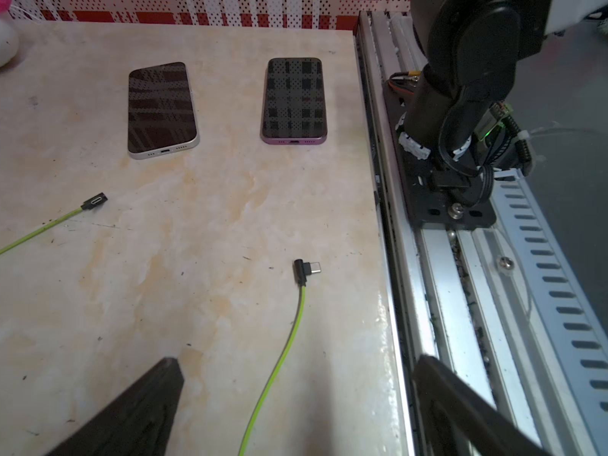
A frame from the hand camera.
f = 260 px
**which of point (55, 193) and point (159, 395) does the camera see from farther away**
Point (55, 193).

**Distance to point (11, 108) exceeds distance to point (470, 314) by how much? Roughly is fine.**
0.10 meters.

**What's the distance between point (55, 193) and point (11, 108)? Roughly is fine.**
0.17 meters.

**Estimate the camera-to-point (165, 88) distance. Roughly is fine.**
0.30 meters.

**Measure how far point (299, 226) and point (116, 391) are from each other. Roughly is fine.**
0.16 meters.

